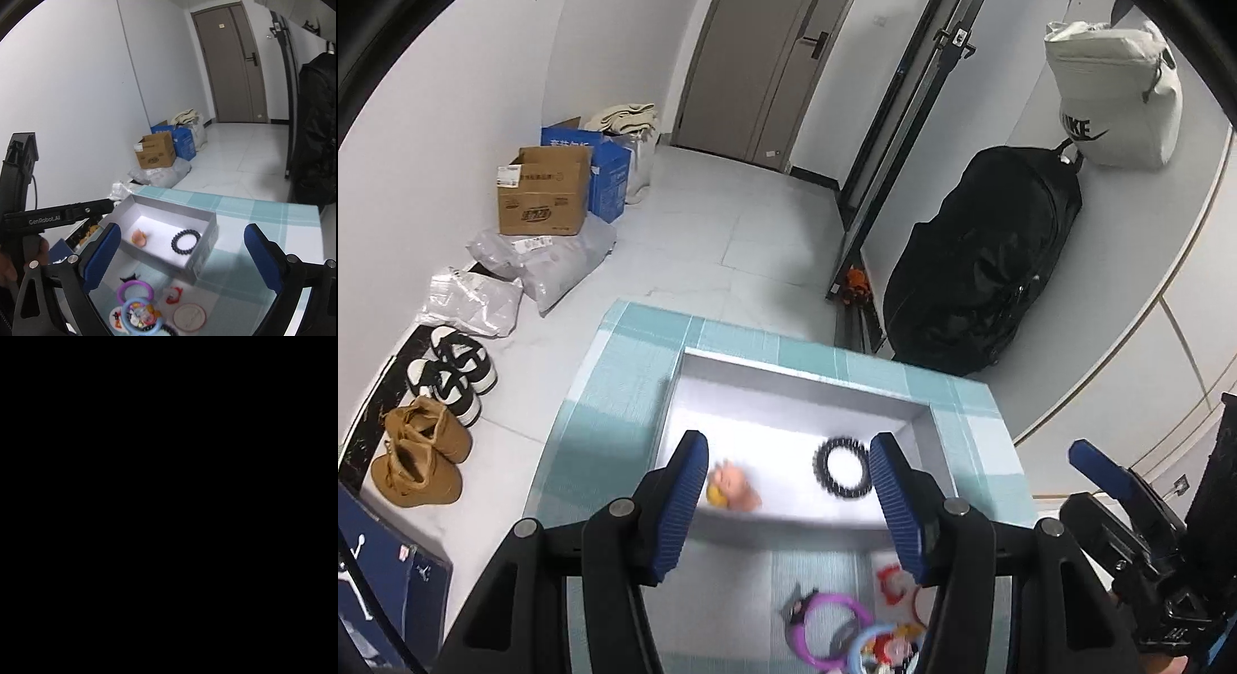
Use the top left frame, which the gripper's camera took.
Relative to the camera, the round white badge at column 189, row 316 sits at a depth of 13 centimeters.
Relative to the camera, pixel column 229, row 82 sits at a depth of 199 centimeters.
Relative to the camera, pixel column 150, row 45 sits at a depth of 125 centimeters.
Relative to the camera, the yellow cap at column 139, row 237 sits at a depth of 26 centimeters.
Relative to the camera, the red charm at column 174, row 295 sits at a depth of 16 centimeters.
